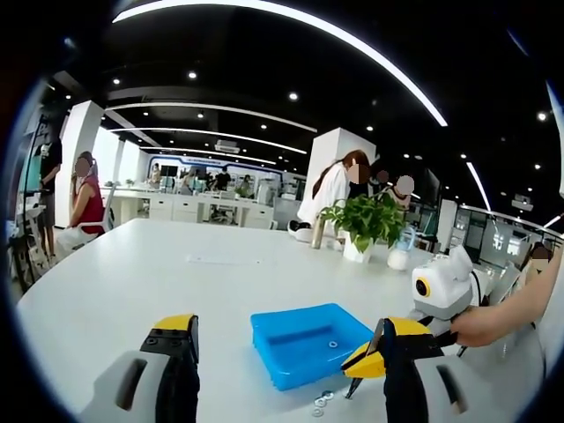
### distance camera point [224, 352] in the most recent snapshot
0.218 meters.

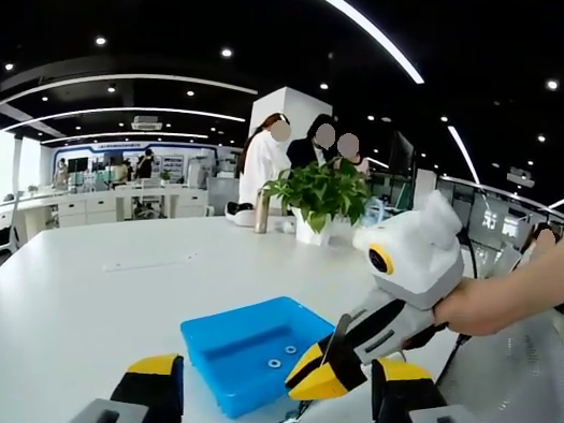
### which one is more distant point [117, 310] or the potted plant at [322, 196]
The potted plant at [322, 196].

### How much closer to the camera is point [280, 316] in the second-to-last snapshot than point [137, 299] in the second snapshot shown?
0.054 meters.

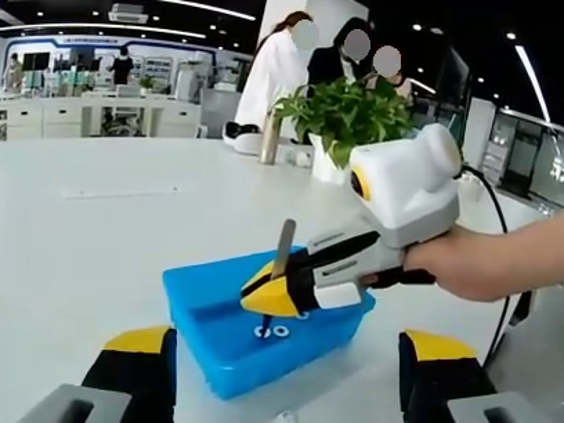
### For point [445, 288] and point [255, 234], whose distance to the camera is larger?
Point [255, 234].

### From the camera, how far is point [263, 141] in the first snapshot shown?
4.532 meters.

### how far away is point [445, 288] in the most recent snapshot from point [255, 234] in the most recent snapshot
0.320 meters.

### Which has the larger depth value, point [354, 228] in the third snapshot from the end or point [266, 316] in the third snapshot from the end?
Point [354, 228] in the third snapshot from the end.

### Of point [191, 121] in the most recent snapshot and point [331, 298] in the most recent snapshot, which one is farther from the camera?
Point [191, 121] in the most recent snapshot.

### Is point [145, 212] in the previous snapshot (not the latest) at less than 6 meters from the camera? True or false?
True.

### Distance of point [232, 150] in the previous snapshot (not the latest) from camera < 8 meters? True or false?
True.

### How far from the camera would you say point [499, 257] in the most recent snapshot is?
0.167 meters.

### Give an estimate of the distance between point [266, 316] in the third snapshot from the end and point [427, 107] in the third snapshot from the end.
2.467 meters.

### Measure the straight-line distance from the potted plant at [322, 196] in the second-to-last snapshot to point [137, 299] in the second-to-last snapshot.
0.606 meters.

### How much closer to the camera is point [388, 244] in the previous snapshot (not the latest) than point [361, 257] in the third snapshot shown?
0.058 meters.

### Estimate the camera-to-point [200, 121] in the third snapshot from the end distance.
3.447 meters.

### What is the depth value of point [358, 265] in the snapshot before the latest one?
0.654 meters.

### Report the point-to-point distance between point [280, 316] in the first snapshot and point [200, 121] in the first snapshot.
4.685 meters.

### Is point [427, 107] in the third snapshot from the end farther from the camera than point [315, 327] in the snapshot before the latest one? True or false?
True.

